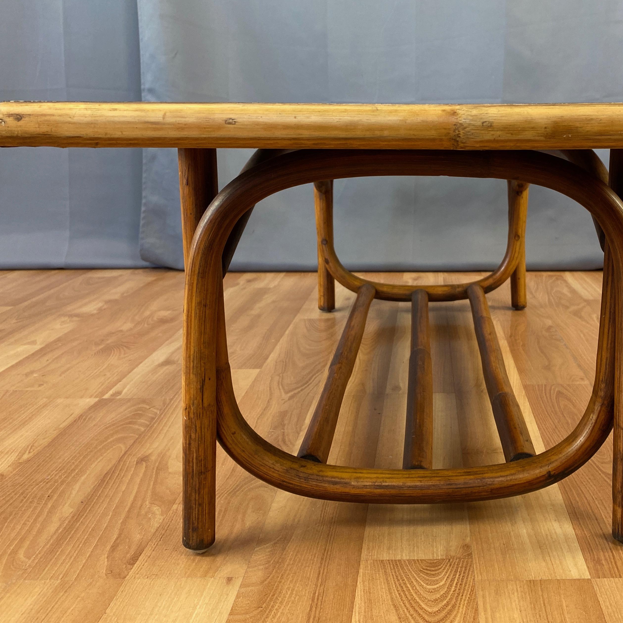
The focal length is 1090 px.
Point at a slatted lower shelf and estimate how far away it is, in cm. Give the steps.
Position in the image: (418, 385)
Opposite edges: (324, 385), (509, 383)
Apparent span = √((509 − 324)² + (385 − 383)²) = 185 px
Physical span ≈ 15.2 cm
Distance from the camera = focal length × physical span / apparent span = 1090 × 15.2 / 185 = 89.6 cm
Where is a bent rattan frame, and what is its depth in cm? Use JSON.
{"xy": [412, 483], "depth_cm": 74.4}
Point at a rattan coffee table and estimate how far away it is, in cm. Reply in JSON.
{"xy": [410, 153], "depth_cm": 70.0}
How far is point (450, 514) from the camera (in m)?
0.779
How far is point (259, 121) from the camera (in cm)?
62.3
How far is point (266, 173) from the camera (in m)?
0.694
